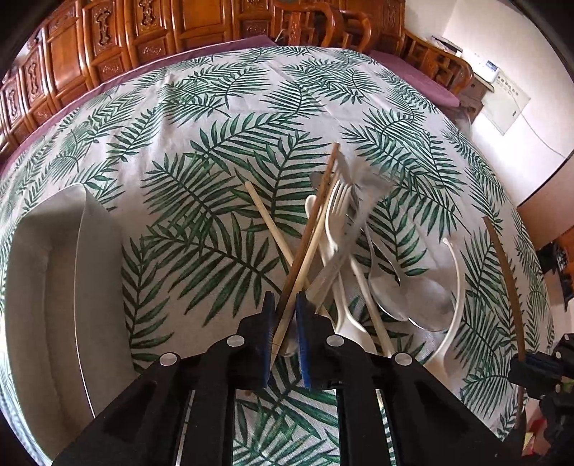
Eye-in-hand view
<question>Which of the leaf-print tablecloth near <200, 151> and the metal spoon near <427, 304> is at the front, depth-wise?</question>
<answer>The metal spoon, by the look of it.</answer>
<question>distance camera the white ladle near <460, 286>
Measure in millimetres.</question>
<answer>Around 138 millimetres.</answer>
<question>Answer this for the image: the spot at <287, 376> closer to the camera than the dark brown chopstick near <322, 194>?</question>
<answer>Yes.</answer>
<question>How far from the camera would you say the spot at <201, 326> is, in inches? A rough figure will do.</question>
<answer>Roughly 5 inches.</answer>
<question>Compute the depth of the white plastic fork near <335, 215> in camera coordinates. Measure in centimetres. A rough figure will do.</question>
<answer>Looks like 16 centimetres.</answer>
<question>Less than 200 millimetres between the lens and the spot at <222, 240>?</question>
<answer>Yes.</answer>
